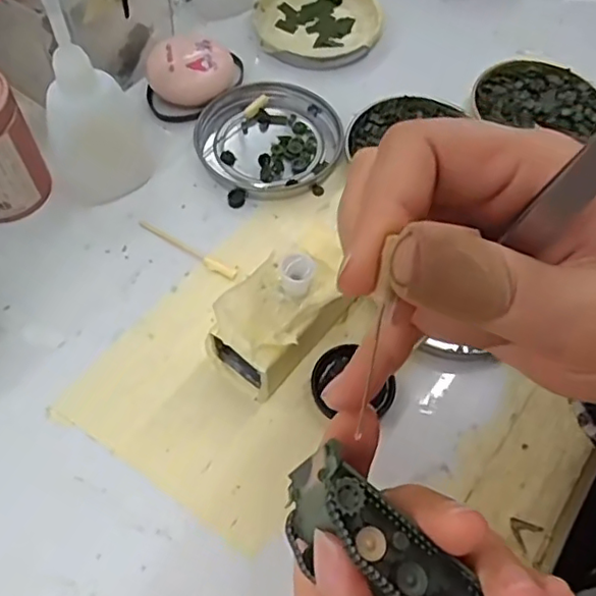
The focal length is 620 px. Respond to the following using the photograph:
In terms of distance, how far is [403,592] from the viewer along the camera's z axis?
0.15m

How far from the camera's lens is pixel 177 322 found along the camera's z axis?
29.0 cm

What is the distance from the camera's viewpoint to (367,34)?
395 mm

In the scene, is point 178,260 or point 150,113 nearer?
point 178,260

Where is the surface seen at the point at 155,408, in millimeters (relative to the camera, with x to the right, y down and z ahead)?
(-62, 48, 271)

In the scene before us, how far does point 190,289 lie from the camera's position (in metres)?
0.30

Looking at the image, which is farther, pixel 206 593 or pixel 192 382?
pixel 192 382

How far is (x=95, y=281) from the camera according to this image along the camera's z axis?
0.30m

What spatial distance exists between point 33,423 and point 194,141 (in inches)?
6.60

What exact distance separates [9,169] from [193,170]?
0.296ft

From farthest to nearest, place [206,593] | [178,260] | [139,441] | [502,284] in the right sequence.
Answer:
[178,260], [139,441], [206,593], [502,284]

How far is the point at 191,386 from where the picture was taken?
275 millimetres

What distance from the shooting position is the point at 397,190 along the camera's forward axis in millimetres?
149

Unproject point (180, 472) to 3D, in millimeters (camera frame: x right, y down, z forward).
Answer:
(-48, 72, 258)

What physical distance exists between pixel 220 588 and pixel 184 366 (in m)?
0.09

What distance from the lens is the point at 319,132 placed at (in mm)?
352

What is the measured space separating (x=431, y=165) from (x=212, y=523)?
16.8 centimetres

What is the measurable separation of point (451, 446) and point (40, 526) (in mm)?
170

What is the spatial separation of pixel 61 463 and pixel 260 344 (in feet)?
0.32

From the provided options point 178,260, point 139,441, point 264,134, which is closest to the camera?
point 139,441

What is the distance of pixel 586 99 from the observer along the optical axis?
360 millimetres

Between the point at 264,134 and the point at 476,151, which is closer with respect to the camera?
the point at 476,151

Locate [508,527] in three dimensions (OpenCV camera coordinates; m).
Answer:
(0.084, 0.091, 0.250)
